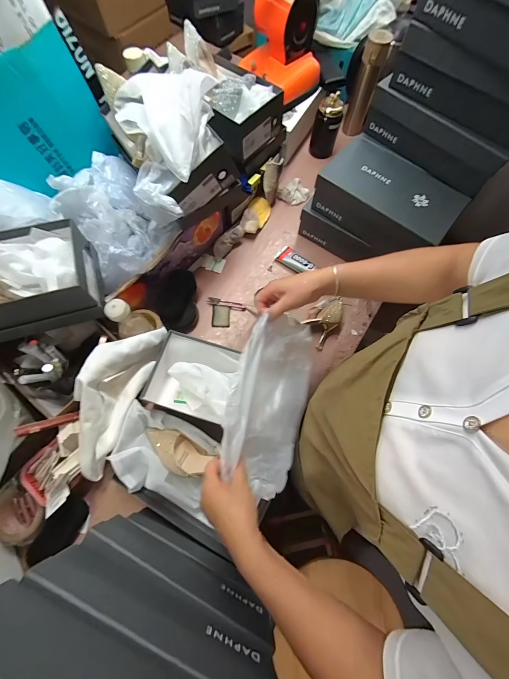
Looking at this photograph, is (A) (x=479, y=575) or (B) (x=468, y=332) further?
(B) (x=468, y=332)

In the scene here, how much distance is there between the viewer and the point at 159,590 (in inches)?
14.75

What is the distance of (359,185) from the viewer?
2.013 ft

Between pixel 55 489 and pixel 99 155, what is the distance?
2.303ft

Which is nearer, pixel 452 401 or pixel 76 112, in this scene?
pixel 452 401

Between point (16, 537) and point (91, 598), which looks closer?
point (91, 598)

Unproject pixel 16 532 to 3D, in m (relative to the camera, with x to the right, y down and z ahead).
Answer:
(-0.467, 0.379, 0.550)

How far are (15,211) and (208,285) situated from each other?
40.5 centimetres

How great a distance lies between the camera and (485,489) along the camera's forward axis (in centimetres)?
18.6

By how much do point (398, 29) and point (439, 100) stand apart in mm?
474

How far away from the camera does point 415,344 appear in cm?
28.5

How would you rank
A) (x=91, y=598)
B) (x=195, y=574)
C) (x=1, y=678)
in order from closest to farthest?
(x=1, y=678) < (x=91, y=598) < (x=195, y=574)

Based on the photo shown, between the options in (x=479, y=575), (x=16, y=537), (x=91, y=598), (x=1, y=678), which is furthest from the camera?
(x=16, y=537)

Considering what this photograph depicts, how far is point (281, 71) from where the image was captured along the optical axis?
774 millimetres

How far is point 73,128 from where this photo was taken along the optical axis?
58.4 cm

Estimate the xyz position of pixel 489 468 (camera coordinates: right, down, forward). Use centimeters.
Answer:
(15.9, 8.8, 19.0)

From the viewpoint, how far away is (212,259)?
77.0 centimetres

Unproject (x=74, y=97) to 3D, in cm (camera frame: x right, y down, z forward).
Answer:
(-36.1, -48.5, 56.1)

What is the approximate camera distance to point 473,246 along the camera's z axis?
1.290ft

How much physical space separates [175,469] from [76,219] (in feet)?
1.895

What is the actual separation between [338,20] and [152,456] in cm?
132.8

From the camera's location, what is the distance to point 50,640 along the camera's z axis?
0.261 metres

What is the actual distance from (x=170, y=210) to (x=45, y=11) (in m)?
0.374
